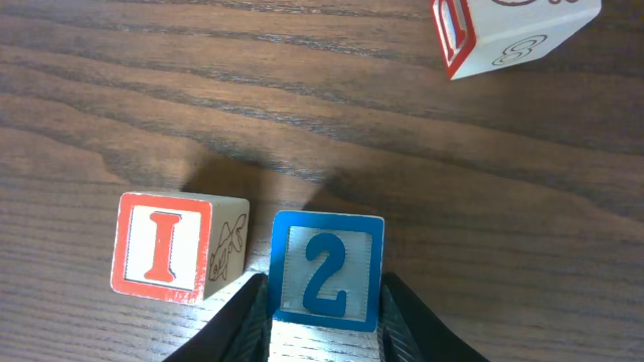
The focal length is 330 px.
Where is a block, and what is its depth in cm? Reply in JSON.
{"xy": [182, 229], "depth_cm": 9.3}
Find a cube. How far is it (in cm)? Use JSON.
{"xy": [497, 33], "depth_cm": 8.3}
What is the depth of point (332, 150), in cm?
11.8
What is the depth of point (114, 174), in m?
0.131
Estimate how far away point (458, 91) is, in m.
0.113
